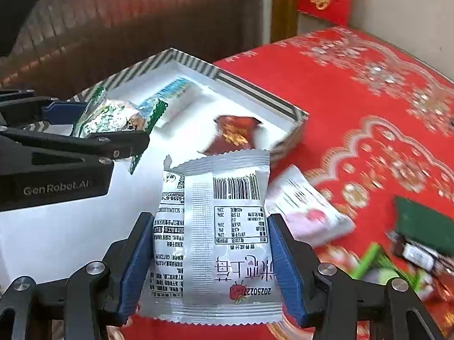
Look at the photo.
If a sideways scanning beam hits the barcode packet at <211, 267> after the dark green square packet at <419, 224>, is it travelling toward the right or left? Left.
If the two vertical halves of the frame changed places, would the part of the red flowered cloth at <379, 136> be found to the left of the centre line? Yes.
To push the dark green square packet at <419, 224> away from the barcode packet at <211, 267>, which side of the dark green square packet at <419, 224> does my hand go on, right or left, from the camera's view? Left.
Towing the dark green square packet at <419, 224> and the barcode packet at <211, 267> away from the lens together, is the dark green square packet at <419, 224> the trailing one? No.
